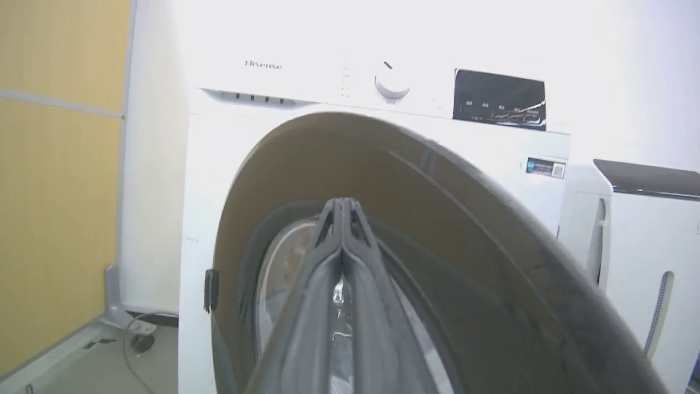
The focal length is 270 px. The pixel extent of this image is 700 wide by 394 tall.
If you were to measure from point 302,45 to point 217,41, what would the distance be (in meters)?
0.13

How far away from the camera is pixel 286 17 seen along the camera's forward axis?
16.39 inches

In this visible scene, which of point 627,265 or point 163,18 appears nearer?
point 627,265

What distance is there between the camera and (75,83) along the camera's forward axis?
0.69 m

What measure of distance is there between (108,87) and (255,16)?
0.70 m

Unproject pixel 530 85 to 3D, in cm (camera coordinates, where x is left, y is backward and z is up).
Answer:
(-30.1, -42.4, 17.0)

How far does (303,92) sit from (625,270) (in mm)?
841

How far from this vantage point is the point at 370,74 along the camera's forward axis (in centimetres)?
41.3

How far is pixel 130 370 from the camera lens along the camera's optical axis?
772mm

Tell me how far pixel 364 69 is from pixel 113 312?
115.2 cm

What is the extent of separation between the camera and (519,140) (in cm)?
41.8

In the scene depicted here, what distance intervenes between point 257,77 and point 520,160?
433 millimetres

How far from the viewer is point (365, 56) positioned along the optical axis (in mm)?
414

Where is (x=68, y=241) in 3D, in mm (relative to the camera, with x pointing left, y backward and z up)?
(809, -739, -152)

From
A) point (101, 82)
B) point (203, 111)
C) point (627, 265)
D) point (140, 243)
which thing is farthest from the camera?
point (140, 243)

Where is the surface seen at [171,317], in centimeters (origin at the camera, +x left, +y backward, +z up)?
(63.8, -95.1, -46.8)

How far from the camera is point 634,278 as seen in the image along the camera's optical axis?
0.61 m

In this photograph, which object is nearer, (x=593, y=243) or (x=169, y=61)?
(x=593, y=243)

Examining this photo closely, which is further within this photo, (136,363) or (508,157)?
(136,363)

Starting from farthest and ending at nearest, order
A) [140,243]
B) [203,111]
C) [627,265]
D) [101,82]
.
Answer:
[140,243] > [101,82] > [627,265] > [203,111]

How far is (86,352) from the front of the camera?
816 mm

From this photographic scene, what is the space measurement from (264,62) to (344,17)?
14.6 centimetres

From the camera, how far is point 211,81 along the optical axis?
401 millimetres
